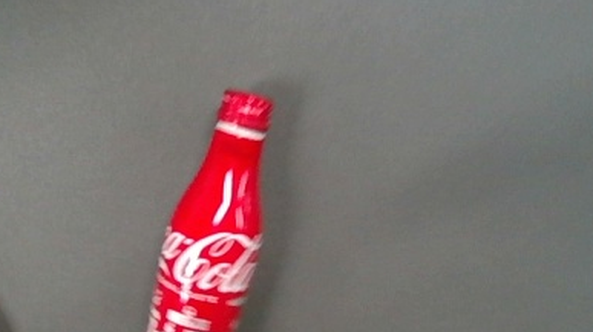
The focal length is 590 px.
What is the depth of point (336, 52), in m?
0.33
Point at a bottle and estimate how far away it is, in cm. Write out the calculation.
Position in the image: (209, 257)
Edge pixels: (163, 245), (254, 269)
Size in pixels = √((254 - 163)² + (269 - 245)²) = 94 px
True size ≈ 4.9 cm
Depth = focal length × true size / size in pixels = 590 × 4.9 / 94 = 30.8 cm
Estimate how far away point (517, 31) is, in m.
0.32
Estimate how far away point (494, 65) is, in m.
0.33
